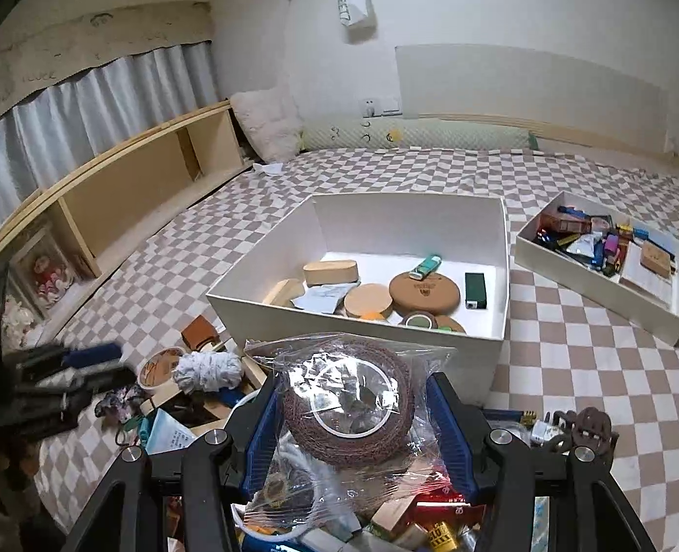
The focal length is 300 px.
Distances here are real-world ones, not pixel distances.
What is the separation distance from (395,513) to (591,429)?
0.584ft

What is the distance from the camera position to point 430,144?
957 millimetres

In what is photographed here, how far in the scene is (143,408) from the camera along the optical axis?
11.13 inches

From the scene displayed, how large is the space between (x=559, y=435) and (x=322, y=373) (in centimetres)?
22.4

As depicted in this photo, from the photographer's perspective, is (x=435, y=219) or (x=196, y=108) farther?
(x=196, y=108)

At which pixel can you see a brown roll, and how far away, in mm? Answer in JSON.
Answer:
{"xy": [345, 434], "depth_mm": 97}

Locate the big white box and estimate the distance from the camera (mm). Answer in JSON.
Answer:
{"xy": [238, 302], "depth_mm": 294}

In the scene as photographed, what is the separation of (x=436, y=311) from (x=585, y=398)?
0.213 meters

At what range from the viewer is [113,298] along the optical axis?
55.9 centimetres

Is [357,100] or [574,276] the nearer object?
[574,276]

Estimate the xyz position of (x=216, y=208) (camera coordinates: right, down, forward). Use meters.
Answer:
(-0.366, -0.205, 0.835)

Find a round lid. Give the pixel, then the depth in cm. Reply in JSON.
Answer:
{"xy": [160, 365], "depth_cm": 37.6}

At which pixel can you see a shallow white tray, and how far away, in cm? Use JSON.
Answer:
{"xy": [600, 287], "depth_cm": 30.3}

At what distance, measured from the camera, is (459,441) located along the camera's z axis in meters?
0.071

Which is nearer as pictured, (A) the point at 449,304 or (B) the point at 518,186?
(A) the point at 449,304

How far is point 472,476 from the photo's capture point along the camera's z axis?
0.190 feet

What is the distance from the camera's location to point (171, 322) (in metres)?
0.468

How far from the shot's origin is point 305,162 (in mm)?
1041

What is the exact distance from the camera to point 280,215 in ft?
2.356

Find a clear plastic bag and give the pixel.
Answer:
(355,458)

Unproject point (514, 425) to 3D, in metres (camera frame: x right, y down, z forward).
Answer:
(0.158, 0.132, 0.214)

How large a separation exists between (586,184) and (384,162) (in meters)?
0.627

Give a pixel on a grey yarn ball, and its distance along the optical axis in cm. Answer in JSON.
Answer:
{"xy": [208, 370], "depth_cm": 29.2}
